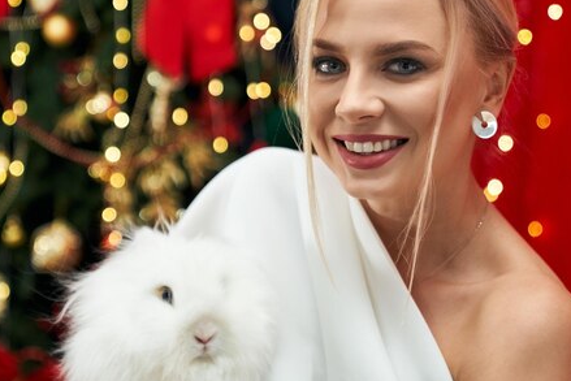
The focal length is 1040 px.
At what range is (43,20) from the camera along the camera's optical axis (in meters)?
2.58

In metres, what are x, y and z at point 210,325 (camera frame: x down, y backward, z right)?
(0.15, -1.15, -0.08)

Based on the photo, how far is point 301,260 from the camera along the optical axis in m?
1.43

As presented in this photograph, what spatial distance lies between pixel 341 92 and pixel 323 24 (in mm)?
92

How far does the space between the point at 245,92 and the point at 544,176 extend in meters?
1.12

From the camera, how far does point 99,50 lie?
2.59 meters

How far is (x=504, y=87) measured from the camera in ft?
4.61

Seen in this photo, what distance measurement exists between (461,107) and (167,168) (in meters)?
1.31

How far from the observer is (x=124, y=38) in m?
2.56

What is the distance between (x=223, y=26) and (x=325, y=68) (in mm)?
1208

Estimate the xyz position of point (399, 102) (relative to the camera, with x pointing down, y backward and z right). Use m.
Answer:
(-0.11, -1.28, 0.14)

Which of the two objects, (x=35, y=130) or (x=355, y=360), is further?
(x=35, y=130)

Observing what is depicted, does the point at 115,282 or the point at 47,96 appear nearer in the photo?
the point at 115,282

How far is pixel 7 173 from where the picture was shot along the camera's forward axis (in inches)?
103

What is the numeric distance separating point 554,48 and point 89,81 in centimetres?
122

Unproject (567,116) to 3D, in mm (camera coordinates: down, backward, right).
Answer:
(-128, -1811, 486)

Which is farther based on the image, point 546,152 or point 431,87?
point 546,152

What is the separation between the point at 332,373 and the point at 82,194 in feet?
4.49

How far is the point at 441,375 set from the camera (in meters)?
1.39

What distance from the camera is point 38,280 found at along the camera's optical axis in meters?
2.72

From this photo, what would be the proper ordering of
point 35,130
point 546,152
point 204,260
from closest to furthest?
point 204,260, point 546,152, point 35,130

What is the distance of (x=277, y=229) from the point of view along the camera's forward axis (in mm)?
1437

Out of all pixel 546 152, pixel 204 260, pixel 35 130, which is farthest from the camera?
pixel 35 130
